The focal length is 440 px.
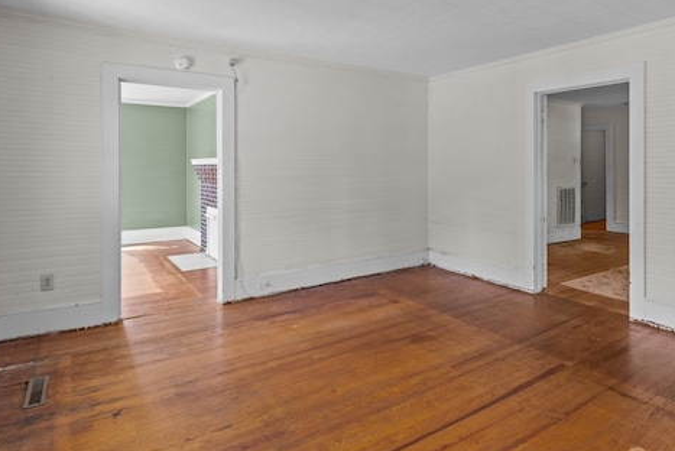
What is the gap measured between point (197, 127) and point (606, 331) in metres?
6.79

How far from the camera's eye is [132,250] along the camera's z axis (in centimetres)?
723

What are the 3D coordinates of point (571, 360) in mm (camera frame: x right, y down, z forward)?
(1578, 903, 2884)

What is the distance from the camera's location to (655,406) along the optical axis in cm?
229

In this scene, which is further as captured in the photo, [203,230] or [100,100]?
[203,230]

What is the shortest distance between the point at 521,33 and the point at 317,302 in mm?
3120

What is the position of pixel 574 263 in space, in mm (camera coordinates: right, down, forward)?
(3203, 512, 5696)

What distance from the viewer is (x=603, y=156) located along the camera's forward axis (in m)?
9.64

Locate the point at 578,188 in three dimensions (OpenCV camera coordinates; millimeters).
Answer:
(4440, -679, 7660)

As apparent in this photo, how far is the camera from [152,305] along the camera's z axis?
4.40 metres

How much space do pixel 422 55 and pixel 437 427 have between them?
11.8 ft

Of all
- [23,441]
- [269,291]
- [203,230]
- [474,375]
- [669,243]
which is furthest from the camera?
[203,230]

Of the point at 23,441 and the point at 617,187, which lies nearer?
the point at 23,441

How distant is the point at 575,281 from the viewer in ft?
15.9

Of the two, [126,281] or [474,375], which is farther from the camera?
[126,281]

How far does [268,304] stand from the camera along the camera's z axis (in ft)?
14.5

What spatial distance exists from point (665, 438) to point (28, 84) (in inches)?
184

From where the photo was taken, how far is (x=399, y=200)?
5548mm

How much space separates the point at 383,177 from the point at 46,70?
343 centimetres

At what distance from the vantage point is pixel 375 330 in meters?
3.61

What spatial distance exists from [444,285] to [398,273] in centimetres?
72

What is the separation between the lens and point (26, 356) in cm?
330

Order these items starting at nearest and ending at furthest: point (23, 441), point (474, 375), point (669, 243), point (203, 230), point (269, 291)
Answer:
point (23, 441) → point (474, 375) → point (669, 243) → point (269, 291) → point (203, 230)
